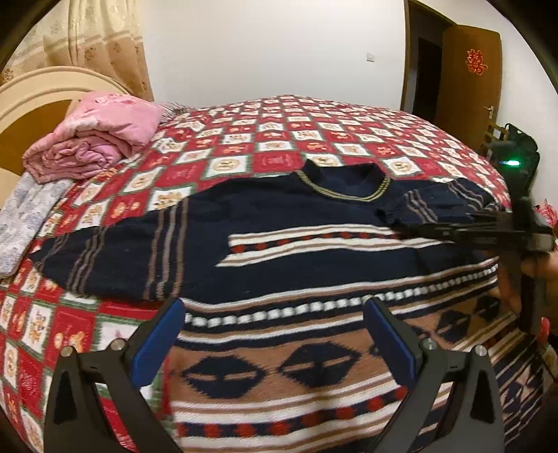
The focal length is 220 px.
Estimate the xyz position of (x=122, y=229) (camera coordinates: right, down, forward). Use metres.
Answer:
(-0.225, -0.013, 0.263)

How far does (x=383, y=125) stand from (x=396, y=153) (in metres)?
0.33

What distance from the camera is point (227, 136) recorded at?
0.55m

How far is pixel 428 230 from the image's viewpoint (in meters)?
0.21

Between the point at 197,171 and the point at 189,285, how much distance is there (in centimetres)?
27.1

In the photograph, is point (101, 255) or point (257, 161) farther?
point (257, 161)

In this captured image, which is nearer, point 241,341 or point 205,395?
point 205,395

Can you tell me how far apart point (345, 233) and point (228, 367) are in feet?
0.63

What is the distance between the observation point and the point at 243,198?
29.4cm

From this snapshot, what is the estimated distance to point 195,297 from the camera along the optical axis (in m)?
0.18

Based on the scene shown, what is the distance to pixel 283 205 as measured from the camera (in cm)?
28.5

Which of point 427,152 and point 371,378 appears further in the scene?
point 427,152

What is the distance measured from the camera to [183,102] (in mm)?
1462

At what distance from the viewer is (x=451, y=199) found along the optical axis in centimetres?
27.8

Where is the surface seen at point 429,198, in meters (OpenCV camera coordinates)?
(0.273, -0.070, 0.294)

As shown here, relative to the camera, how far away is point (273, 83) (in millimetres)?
1534

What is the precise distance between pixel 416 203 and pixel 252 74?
5.990 ft

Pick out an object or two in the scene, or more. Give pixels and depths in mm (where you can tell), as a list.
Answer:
- curved headboard [52,87]
- red checked bedspread [279,139]: 500 mm
- folded pink quilt [94,136]
- dark bag [520,153]
- navy patterned sweater [279,244]: 233 mm
- open brown door [467,91]
